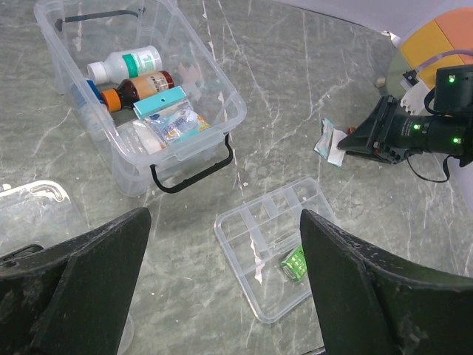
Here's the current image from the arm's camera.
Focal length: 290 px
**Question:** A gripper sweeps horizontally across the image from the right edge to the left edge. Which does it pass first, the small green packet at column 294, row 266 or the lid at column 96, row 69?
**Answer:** The small green packet.

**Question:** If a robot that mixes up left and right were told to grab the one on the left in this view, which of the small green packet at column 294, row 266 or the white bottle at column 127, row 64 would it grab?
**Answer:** The small green packet.

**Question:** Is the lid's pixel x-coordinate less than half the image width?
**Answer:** Yes.

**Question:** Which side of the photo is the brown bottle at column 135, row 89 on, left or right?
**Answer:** Left.

